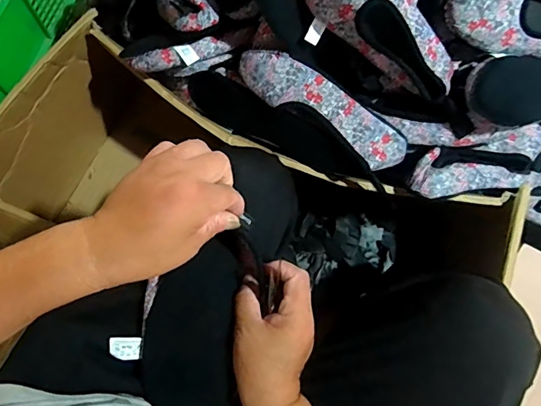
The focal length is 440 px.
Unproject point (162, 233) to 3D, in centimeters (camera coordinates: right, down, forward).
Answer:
(-8.0, 2.1, 32.1)

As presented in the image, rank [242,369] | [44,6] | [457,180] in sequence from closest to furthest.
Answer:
1. [242,369]
2. [457,180]
3. [44,6]

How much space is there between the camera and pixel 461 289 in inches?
18.02

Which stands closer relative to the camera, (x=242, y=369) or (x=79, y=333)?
(x=242, y=369)

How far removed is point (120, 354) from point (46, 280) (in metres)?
0.15

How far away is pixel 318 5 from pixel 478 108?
0.24 meters

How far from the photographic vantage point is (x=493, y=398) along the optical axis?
42.7 centimetres

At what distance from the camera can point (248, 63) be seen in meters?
0.59

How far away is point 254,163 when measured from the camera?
0.53 metres

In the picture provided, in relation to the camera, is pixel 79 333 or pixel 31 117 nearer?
pixel 79 333

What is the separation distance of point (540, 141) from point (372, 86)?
0.847 feet

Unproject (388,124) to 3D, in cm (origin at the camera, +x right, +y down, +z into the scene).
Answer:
(16.2, -11.3, 61.9)

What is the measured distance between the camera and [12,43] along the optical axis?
68.6 cm

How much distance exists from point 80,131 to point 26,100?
14.2 centimetres

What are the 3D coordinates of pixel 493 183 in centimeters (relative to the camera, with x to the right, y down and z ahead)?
(31.1, -3.2, 64.2)

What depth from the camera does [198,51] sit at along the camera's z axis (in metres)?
0.60

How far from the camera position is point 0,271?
0.31 metres

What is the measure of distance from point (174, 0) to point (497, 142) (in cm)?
50.1

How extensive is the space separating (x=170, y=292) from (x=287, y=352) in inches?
4.86

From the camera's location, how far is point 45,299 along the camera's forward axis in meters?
0.31

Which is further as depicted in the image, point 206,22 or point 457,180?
point 457,180

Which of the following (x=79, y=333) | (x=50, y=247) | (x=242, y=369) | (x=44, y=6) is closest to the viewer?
(x=50, y=247)

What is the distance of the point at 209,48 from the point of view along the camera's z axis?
61.0cm
